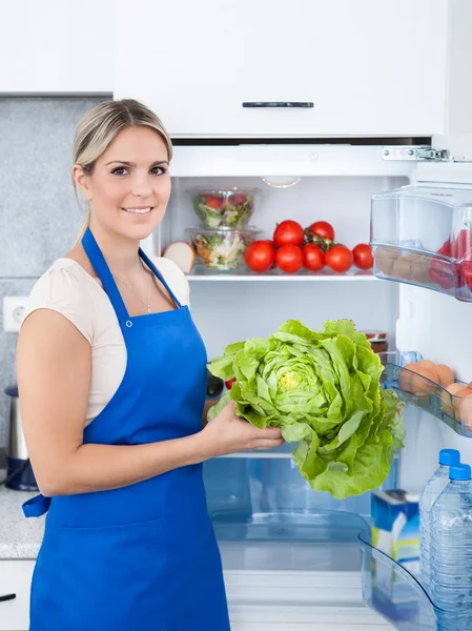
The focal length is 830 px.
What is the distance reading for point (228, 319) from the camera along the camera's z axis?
224 cm

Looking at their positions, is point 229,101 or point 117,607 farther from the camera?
point 229,101

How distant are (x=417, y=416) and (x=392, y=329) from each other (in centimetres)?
74

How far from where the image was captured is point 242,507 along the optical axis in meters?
2.06

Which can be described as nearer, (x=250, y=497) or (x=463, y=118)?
(x=463, y=118)

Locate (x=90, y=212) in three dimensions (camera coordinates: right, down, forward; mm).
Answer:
(-253, -179, 1453)

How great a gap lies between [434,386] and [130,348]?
49 centimetres

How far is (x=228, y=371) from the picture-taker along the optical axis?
125 cm

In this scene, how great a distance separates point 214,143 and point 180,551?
91 centimetres

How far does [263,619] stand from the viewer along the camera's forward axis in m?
1.77

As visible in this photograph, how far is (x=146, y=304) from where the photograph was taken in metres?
1.48

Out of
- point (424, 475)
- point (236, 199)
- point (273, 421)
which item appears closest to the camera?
point (273, 421)

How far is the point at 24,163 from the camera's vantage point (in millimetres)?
2238

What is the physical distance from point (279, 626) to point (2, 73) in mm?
1369

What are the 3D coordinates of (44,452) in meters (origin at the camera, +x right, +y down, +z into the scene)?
(-0.29, 0.21, 1.24)

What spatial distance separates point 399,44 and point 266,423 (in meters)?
0.98

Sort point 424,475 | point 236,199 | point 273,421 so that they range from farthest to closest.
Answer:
point 236,199 → point 424,475 → point 273,421

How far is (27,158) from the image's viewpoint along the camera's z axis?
2.24 meters

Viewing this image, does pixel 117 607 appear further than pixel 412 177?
No

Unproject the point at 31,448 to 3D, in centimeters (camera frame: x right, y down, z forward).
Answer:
(-31, 20, 126)

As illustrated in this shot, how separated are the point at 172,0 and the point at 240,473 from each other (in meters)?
1.11

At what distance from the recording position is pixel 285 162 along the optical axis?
1830mm

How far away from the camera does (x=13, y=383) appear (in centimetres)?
230
